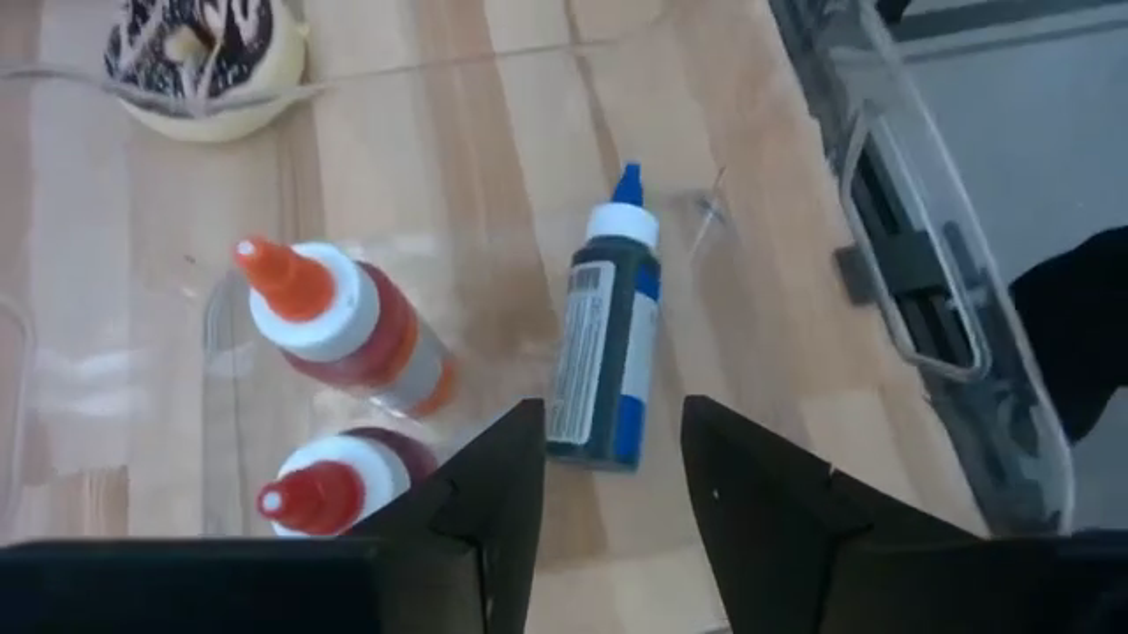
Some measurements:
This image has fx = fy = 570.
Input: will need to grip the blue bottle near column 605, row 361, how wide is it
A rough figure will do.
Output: around 3cm
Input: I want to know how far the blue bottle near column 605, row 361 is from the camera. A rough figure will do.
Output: around 19cm
